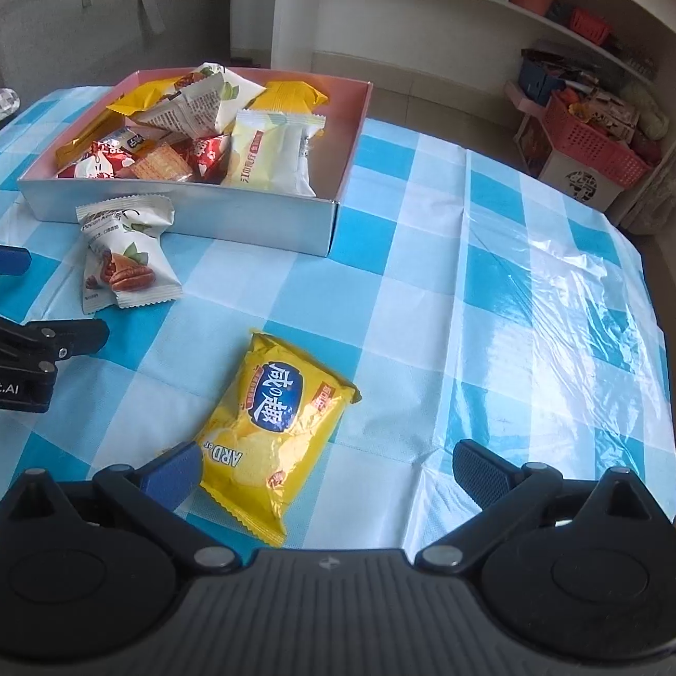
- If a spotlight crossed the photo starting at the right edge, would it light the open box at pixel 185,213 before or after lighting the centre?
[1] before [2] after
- [2]
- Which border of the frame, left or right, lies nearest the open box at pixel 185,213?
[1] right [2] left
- [2]
